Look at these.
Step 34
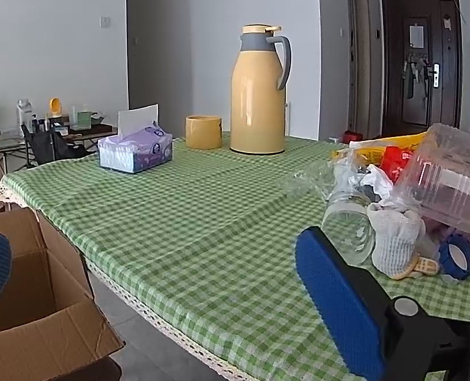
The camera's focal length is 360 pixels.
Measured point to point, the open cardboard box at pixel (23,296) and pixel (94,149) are 2.07 meters apart.
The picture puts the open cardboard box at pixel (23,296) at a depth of 0.51 meters.
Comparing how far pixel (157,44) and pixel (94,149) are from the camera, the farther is pixel (157,44).
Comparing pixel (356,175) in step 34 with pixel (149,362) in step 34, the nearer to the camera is pixel (356,175) in step 34.
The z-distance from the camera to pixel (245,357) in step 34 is 0.27 meters.
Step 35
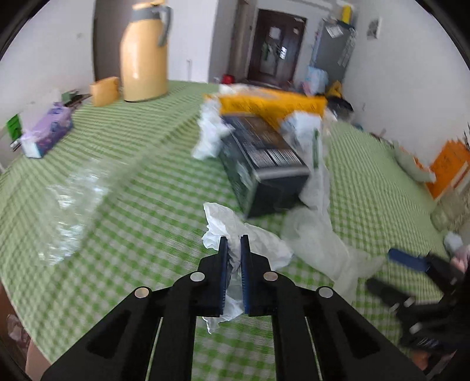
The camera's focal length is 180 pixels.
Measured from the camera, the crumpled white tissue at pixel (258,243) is 0.13 meters away.
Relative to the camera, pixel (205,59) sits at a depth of 2.13 meters.
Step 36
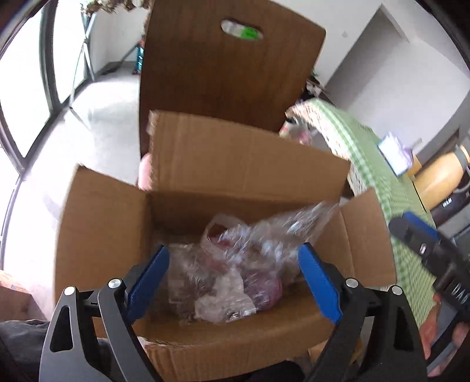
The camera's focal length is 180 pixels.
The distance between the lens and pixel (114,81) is 1.32 meters.
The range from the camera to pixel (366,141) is 0.30 meters.
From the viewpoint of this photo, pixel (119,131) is 1.04 meters away.
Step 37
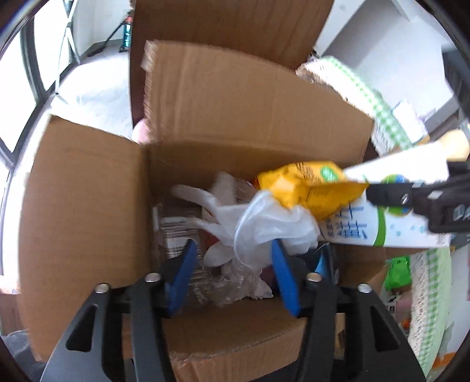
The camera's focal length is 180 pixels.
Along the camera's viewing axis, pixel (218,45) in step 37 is 0.26 meters out.
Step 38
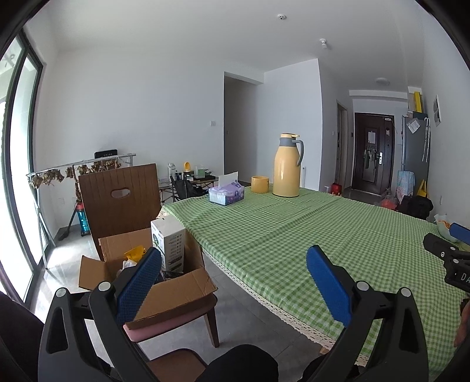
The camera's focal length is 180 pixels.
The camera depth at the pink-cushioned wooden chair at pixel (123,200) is 0.72 meters.
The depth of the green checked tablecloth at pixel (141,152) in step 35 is 0.25 meters.
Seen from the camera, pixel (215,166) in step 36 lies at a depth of 0.19 meters.
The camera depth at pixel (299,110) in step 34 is 3.27 meters.
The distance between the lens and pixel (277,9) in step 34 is 3.08 meters.
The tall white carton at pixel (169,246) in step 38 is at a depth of 0.47 meters.
